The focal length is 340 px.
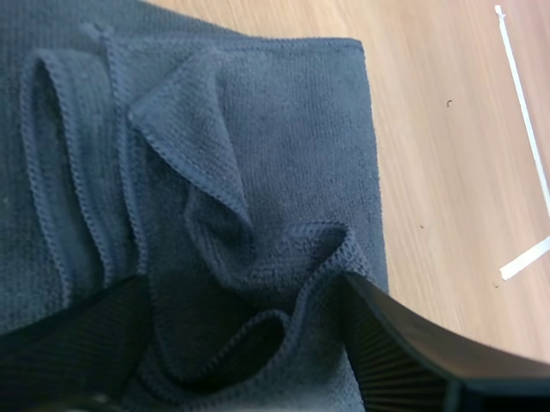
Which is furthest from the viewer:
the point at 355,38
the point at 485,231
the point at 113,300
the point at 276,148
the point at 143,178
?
the point at 485,231

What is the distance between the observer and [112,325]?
96 millimetres

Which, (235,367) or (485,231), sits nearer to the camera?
(235,367)

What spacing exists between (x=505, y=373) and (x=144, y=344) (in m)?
0.107

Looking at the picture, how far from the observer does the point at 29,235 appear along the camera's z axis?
0.109 metres

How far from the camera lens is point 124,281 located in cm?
10.8

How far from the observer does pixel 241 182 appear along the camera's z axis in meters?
0.128

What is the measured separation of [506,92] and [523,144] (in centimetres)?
5.3

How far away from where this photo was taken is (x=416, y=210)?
0.235 m

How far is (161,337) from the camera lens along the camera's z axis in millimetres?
122

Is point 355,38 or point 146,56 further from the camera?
point 355,38

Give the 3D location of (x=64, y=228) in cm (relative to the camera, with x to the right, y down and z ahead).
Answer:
(-7.3, 0.8, 11.2)

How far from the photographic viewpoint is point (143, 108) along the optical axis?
116 mm

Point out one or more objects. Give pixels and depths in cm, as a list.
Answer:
- towel [284,129]: 14.6 cm

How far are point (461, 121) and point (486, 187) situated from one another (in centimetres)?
6.0

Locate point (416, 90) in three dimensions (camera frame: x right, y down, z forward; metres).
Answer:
(0.103, -0.086, 0.251)

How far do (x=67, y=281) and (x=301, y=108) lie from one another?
113mm

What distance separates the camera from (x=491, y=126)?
0.966 ft
